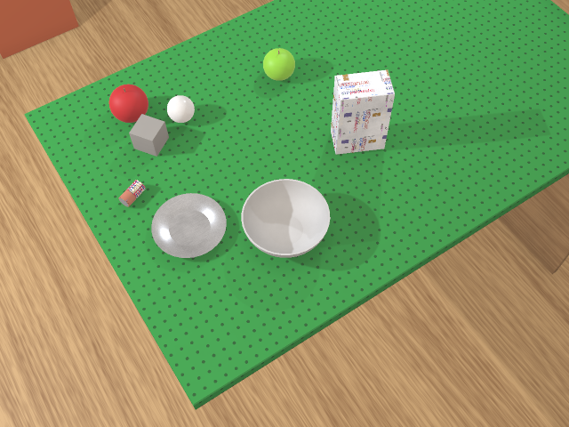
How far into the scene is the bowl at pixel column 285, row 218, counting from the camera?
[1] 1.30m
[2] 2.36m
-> [1]
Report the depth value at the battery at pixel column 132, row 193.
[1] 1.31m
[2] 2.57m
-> [1]
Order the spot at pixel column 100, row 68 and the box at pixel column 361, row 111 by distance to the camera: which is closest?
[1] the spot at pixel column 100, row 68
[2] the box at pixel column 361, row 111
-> [2]
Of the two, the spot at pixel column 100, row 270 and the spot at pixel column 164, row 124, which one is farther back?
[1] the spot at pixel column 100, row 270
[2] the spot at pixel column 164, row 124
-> [1]
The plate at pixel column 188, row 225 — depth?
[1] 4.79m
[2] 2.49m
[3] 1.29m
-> [3]
